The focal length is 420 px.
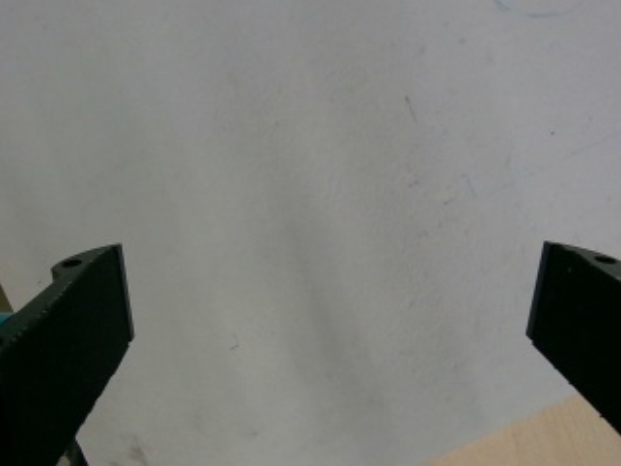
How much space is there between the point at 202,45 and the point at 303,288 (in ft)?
0.449

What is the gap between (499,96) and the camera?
0.755ft

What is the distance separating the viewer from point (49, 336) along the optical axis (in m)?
0.066

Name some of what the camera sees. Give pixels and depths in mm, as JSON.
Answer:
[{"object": "bare white table", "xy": [309, 146], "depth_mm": 221}]

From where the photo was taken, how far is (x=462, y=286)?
0.230m

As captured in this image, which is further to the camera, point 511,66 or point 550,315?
point 511,66

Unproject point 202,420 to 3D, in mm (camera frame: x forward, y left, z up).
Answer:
(218, 57, -99)

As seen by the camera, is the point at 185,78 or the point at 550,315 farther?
the point at 185,78

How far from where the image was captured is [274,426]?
22.2cm

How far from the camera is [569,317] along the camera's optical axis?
8.8 cm

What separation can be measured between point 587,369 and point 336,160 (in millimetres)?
158

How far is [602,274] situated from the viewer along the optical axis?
0.264ft

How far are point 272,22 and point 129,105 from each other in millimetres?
86

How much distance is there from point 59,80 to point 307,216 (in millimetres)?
147

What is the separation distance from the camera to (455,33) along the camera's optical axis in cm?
22.7

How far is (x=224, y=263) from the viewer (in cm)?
21.8

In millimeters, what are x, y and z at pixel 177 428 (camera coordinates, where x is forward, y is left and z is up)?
(217, 70, -103)
